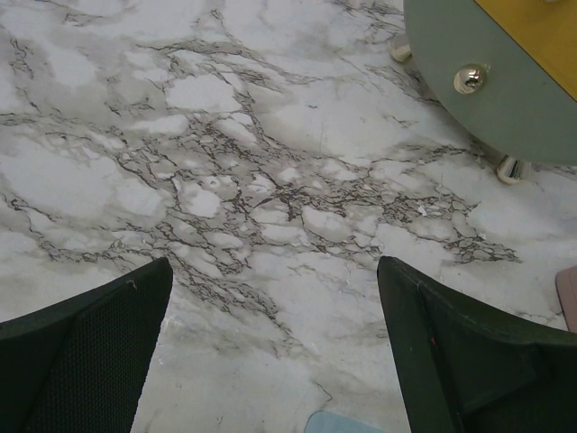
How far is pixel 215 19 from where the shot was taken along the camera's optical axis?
12.68 inches

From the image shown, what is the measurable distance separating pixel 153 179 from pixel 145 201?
0.70 inches

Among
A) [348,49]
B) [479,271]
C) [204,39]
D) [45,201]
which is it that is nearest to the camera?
[45,201]

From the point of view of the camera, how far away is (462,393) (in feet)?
0.259

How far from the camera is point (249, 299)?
233 millimetres

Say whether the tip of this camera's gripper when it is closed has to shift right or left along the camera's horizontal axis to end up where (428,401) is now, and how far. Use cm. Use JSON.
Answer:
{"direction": "right", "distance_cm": 4.6}

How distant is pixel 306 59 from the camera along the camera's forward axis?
1.064 ft

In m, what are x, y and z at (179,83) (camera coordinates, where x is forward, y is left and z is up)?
(0.287, 0.092, 0.113)

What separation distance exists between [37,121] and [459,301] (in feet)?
0.958

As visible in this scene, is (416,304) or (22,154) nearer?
(416,304)

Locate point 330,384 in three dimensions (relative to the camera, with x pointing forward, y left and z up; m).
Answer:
(0.223, -0.024, -0.103)

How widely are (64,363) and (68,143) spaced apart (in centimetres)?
22.2

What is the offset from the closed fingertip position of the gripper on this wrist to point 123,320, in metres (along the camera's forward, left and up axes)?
(-0.045, 0.043, -0.011)

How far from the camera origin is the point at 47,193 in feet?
0.766

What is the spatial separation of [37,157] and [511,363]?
0.288 meters

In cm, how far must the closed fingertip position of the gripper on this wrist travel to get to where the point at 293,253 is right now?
10.2

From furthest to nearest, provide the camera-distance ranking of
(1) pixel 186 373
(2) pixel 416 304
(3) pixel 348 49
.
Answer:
(3) pixel 348 49
(1) pixel 186 373
(2) pixel 416 304

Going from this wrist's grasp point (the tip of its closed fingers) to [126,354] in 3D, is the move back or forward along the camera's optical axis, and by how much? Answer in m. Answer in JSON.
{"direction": "back", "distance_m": 0.043}

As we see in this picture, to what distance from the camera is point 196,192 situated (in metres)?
0.254

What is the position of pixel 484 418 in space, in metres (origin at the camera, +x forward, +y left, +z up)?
(0.072, -0.040, -0.040)

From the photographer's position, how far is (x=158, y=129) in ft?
0.878

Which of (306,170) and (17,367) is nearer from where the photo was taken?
(17,367)

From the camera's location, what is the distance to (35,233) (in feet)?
0.731

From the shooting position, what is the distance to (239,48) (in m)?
0.314

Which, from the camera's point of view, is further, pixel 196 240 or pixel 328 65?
pixel 328 65

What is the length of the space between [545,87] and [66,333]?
0.293 metres

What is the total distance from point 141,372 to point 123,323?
0.023 meters
